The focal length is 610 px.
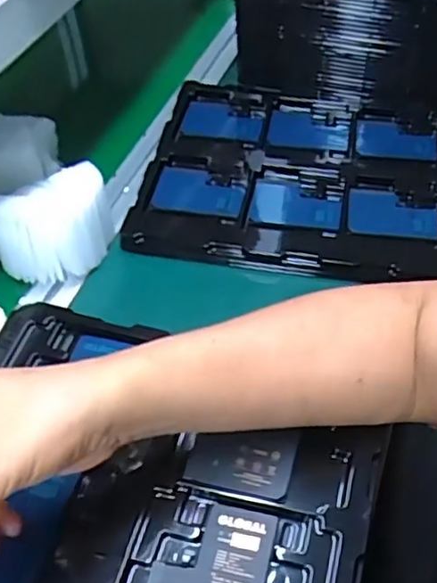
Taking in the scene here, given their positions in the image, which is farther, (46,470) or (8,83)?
(8,83)

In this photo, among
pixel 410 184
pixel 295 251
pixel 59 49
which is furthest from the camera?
pixel 59 49

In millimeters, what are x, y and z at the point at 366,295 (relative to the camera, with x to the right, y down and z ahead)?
(95, 3, 385)

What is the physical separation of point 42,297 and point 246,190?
23.0 centimetres

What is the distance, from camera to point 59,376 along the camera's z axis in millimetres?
307

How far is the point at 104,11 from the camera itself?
103.9cm

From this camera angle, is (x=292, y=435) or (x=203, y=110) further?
(x=203, y=110)

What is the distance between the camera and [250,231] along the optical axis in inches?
23.48

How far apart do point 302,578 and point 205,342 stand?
151 millimetres

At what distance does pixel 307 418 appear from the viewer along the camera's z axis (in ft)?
1.216

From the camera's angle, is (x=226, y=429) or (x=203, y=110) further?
(x=203, y=110)

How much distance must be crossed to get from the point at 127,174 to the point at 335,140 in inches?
9.58

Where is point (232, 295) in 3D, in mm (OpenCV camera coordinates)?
(15, 5, 607)

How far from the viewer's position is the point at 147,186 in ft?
2.097

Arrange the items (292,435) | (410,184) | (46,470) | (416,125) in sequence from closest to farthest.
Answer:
(46,470) < (292,435) < (410,184) < (416,125)

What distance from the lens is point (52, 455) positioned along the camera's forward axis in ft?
0.935

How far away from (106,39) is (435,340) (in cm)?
91.1

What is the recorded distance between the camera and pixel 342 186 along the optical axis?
63.0 centimetres

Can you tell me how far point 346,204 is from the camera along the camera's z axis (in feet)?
2.025

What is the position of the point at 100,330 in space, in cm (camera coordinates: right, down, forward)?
(-8.6, 2.9, 45.5)

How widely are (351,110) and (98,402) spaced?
0.540 m

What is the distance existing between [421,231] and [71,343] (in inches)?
13.48

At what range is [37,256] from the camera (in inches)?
21.61
